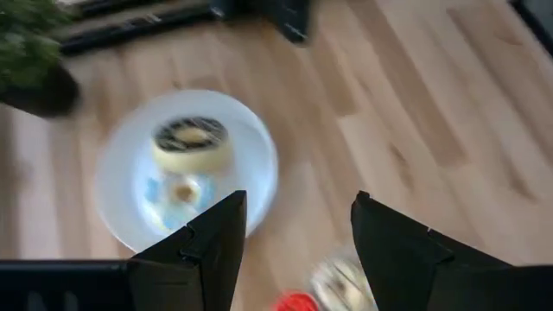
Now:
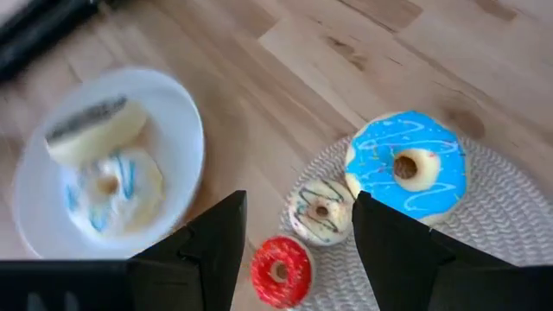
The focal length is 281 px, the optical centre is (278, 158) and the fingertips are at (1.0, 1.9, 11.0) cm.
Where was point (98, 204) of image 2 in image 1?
[173, 206]
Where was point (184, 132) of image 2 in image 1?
[255, 171]
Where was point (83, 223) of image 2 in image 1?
[153, 215]
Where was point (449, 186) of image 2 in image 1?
out of view
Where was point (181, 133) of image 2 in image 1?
[252, 170]
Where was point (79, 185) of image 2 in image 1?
[163, 184]
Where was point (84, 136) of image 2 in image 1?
[190, 155]
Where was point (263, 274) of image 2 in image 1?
out of view
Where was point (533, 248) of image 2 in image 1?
out of view
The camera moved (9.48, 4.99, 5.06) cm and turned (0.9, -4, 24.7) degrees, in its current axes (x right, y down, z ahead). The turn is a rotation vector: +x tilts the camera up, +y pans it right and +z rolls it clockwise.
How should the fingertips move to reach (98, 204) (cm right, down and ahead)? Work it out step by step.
Match in image 1: (173, 206)
Lens distortion: small
Corrected for the turn = (173, 206) rotated by (-0.9, 4, -24.7) degrees = (224, 244)
Shift in x = 224 − 98 = 126 px
Pixels from centre = 224 − 278 = -54 px
Depth = (focal length × move right − pixels from centre × move ahead) ÷ shift = (281 × 9.48 − (-54) × 5.06) ÷ 126 = (2663.88 − (-273.24)) ÷ 126 = 2937.12 ÷ 126 = 23.3 cm
Right of the camera ≈ -15.1 cm
Down from the camera ≈ 3.9 cm
Offset = (right, down, depth) − fingertips = (-15.1, 3.9, 23.3) − (1.0, 1.9, 11.0) = (-16.1, 2.0, 12.3) cm
Would the fingertips close on that exact spot? no
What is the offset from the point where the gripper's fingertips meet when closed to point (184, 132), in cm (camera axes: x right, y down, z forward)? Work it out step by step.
Match in image 1: (255, 171)
Lens distortion: small
Corrected for the turn = (255, 171) rotated by (-0.9, 4, -24.7) degrees = (283, 180)
Shift in x = 283 − 184 = 99 px
Pixels from centre = 283 − 278 = 5 px
Depth = (focal length × move right − pixels from centre × move ahead) ÷ shift = (281 × 9.48 − 5 × 5.06) ÷ 99 = (2663.88 − 25.3) ÷ 99 = 2638.58 ÷ 99 = 26.7 cm
Right of the camera = (x − centre x) × depth ÷ focal length = (184 − 278) × 26.7 ÷ 281 = -8.9 cm
Down from the camera = (y − centre y) × depth ÷ focal length = (132 − 158) × 26.7 ÷ 281 = -2.5 cm
Offset = (right, down, depth) − fingertips = (-8.9, -2.5, 26.7) − (1.0, 1.9, 11.0) = (-9.9, -4.4, 15.7) cm
Would the fingertips close on that exact spot? no
